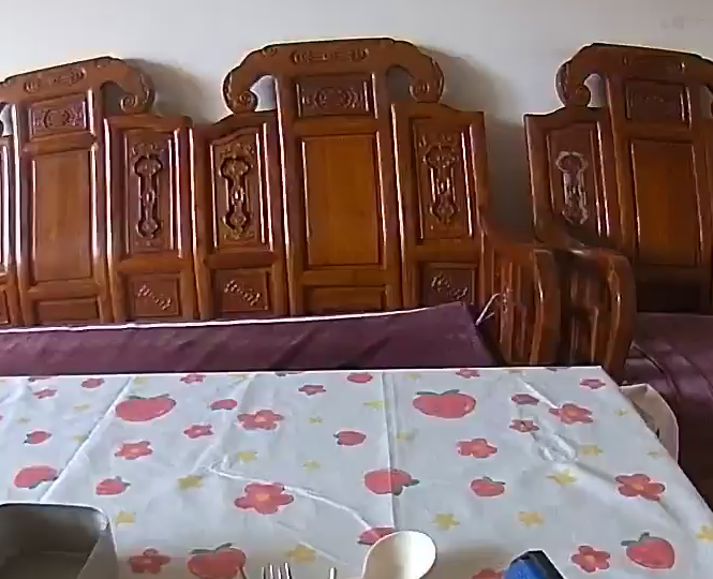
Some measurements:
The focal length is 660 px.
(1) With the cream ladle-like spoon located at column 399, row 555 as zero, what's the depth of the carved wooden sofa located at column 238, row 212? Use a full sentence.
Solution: The depth offset of the carved wooden sofa located at column 238, row 212 relative to the cream ladle-like spoon located at column 399, row 555 is 1.05 metres.
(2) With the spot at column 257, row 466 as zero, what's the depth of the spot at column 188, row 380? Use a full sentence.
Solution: The depth offset of the spot at column 188, row 380 relative to the spot at column 257, row 466 is 0.24 metres.
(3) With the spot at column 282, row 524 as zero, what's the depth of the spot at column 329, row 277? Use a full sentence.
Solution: The depth offset of the spot at column 329, row 277 relative to the spot at column 282, row 524 is 0.98 metres.
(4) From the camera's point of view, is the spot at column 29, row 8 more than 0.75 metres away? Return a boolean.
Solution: True
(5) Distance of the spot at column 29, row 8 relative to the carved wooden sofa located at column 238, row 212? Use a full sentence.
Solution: The real-world distance between the carved wooden sofa located at column 238, row 212 and the spot at column 29, row 8 is approximately 0.83 metres.
